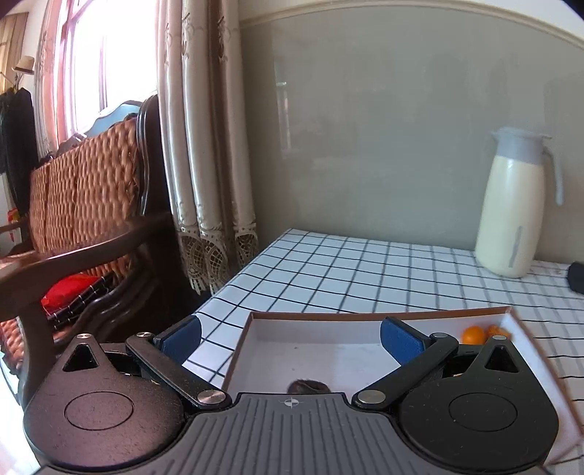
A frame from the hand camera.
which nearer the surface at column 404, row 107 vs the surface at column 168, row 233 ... the surface at column 404, row 107
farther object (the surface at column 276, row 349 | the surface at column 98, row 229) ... the surface at column 98, row 229
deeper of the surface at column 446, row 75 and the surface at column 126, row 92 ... the surface at column 126, row 92
